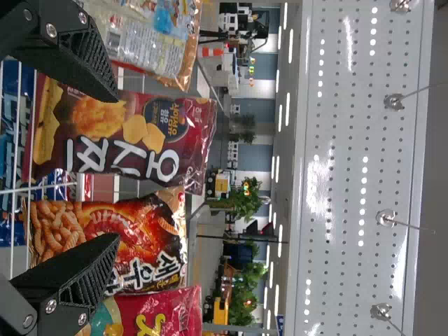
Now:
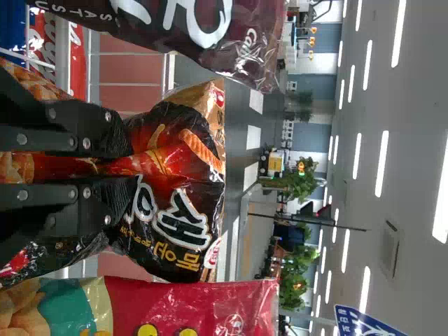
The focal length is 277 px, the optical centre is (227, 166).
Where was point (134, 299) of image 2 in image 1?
[132, 305]
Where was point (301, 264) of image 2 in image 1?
[250, 281]
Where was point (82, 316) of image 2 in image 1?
[105, 317]
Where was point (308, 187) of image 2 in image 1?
[253, 206]
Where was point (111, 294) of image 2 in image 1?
[119, 304]
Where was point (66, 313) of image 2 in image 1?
[98, 315]
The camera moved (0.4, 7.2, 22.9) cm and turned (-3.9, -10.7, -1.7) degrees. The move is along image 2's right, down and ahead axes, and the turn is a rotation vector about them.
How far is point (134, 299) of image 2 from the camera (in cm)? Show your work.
Same point in image 1: (132, 305)
Lens distortion: small
Without the rotation = (132, 305) rotated by (3.9, 10.7, 1.7) degrees = (185, 275)
Disparity in x = 185 - 134 = 51 px
Pixels from centre = 185 - 227 = -42 px
Depth = (focal length × move right - pixels from centre × move ahead) / disparity = (277 × 0.4 - (-42) × 22.9) / 51 = (110.8 - (-961.8)) / 51 = 1072.6 / 51 = 21.0 cm
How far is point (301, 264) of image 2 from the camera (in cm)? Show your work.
Same point in image 1: (250, 281)
Lens distortion: small
Without the rotation = (250, 281) rotated by (3.9, 10.7, 1.7) degrees = (299, 264)
Disparity in x = 299 - 301 = -2 px, too small to triangulate
Depth ≈ 735.2 cm
